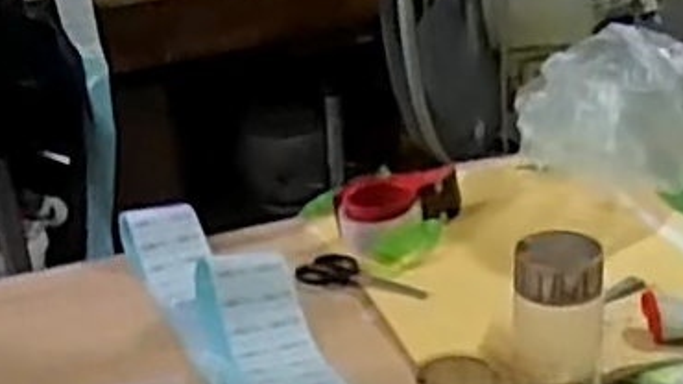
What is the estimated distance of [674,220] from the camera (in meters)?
1.263

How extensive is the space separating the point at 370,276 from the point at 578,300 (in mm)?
375

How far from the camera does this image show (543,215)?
4.085 ft

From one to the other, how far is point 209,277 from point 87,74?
1.403 meters

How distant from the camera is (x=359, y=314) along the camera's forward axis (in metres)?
1.155

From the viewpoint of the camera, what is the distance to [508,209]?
4.146 ft

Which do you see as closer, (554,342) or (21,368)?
(554,342)

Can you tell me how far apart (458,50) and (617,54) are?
0.351 metres

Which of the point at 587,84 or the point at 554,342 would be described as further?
the point at 587,84

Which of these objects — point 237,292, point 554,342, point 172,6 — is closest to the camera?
point 554,342

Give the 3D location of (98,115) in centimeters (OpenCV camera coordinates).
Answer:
(-52.6, -16.7, 247.5)

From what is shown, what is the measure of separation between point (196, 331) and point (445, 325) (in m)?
0.243

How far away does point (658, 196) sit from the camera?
4.228 feet

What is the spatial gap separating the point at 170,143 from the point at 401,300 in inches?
72.39

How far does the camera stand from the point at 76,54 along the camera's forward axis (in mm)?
2440

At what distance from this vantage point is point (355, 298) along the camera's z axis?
3.883 feet

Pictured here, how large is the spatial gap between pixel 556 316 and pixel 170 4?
2012 mm

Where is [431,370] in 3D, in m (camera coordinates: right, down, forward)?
(0.075, 0.150, 0.983)

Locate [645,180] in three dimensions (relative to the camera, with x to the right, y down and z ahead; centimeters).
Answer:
(32.5, -1.2, 128.7)

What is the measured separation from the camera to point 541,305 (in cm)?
87.1

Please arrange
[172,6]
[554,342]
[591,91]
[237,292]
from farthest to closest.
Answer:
[172,6]
[591,91]
[237,292]
[554,342]

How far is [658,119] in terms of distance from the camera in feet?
4.170
